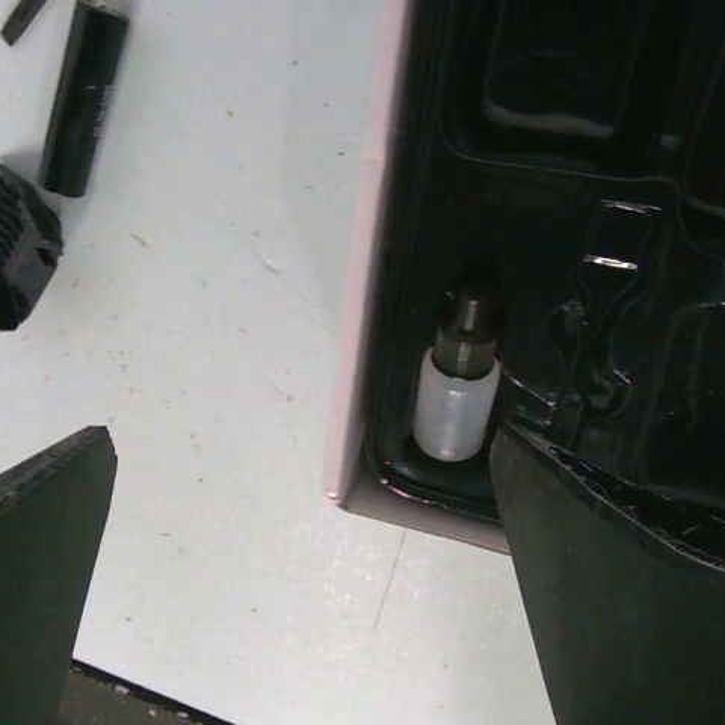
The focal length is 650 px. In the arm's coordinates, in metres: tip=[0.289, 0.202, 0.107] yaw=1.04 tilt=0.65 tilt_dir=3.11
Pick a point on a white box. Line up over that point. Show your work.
White box: pixel (366, 289)
Spot straight below the gripper: (342, 393)
Gap right in the image ≈ 0.006 m
Gap up in the image ≈ 0.029 m
Image right, in the arm's axes = (cos(yaw), sin(yaw)) = (cos(1.04), sin(1.04)) = (0.506, 0.862)
Image up, in the arm's axes = (-sin(yaw), cos(yaw)) = (-0.862, 0.506)
Move = gap right × image right + gap up × image up = 0.006 × (0.506, 0.862) + 0.029 × (-0.862, 0.506) = (-0.022, 0.020) m
New position = tip + move = (0.289, 0.202) + (-0.022, 0.020) = (0.267, 0.222) m
Length of the move = √((-0.022)² + 0.020²) = 0.030 m
Lined up before the move (within 0.02 m)? 0.030 ≥ 0.02, so no
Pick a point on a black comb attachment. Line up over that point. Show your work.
Black comb attachment: pixel (17, 246)
Spot straight below the gripper: (342, 393)
Gap right in the image ≈ -0.151 m
Gap up in the image ≈ 0.026 m
Image right, in the arm's axes = (cos(yaw), sin(yaw)) = (cos(1.04), sin(1.04)) = (0.506, 0.862)
Image up, in the arm's axes = (-sin(yaw), cos(yaw)) = (-0.862, 0.506)
Move = gap right × image right + gap up × image up = -0.151 × (0.506, 0.862) + 0.026 × (-0.862, 0.506) = (-0.099, -0.117) m
New position = tip + move = (0.289, 0.202) + (-0.099, -0.117) = (0.190, 0.085) m
Length of the move = √((-0.099)² + (-0.117)²) = 0.153 m
Lined up before the move (within 0.02 m)? 0.153 ≥ 0.02, so no
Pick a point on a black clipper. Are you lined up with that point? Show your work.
Black clipper: pixel (85, 94)
Spot straight below the gripper: (342, 393)
Gap right in the image ≈ -0.107 m
Gap up in the image ≈ 0.081 m
Image right, in the arm's axes = (cos(yaw), sin(yaw)) = (cos(1.04), sin(1.04)) = (0.506, 0.862)
Image up, in the arm's axes = (-sin(yaw), cos(yaw)) = (-0.862, 0.506)
Move = gap right × image right + gap up × image up = -0.107 × (0.506, 0.862) + 0.081 × (-0.862, 0.506) = (-0.124, -0.051) m
New position = tip + move = (0.289, 0.202) + (-0.124, -0.051) = (0.165, 0.151) m
Length of the move = √((-0.124)² + (-0.051)²) = 0.134 m
Lined up (within 0.02 m)? 0.134 ≥ 0.02, so no
